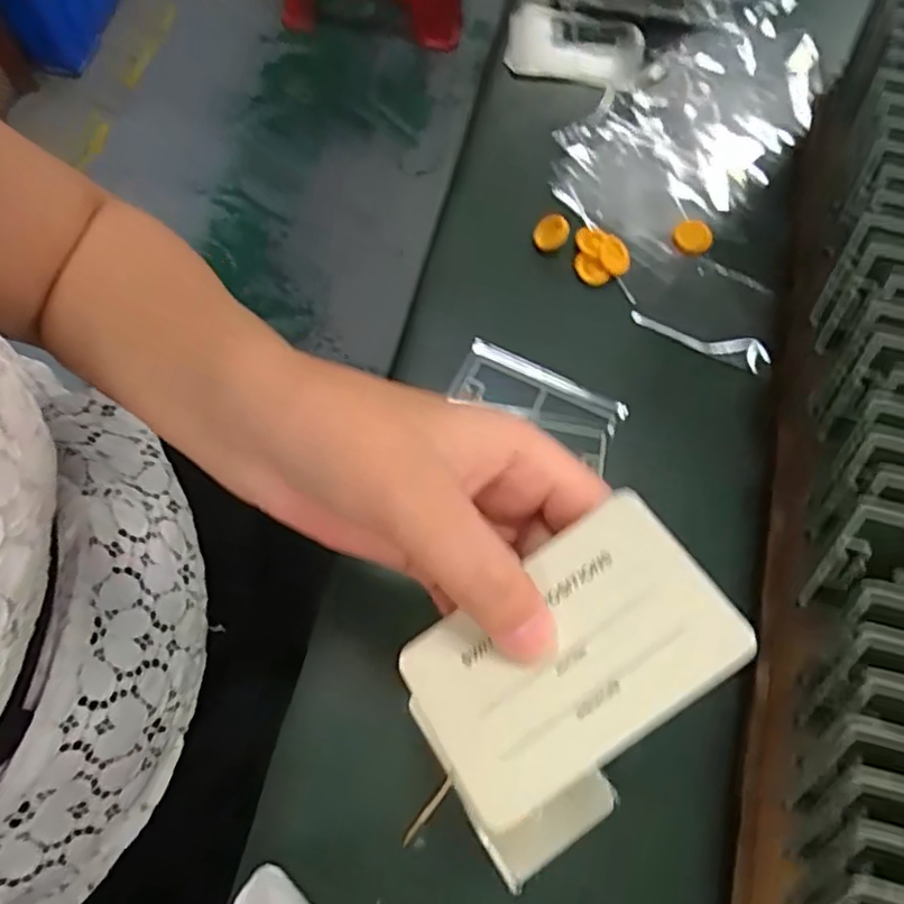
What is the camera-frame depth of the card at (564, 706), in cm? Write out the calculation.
Opposite edges: (442, 767), (707, 573)
True size across the line of sight ≈ 9.0 cm
Apparent size = sqrt((707 - 442)^2 + (767 - 573)^2) = 328 px
Focal length ≈ 680 px
Distance from the camera = focal length * true size / apparent size = 680 * 9.0 / 328 = 18.7 cm
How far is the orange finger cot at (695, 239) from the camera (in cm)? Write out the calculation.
Opposite edges: (671, 237), (713, 237)
True size across the line of sight ≈ 2.4 cm
Apparent size = 713 - 671 = 42 px
Distance from the camera = focal length * true size / apparent size = 680 * 2.4 / 42 = 38.9 cm
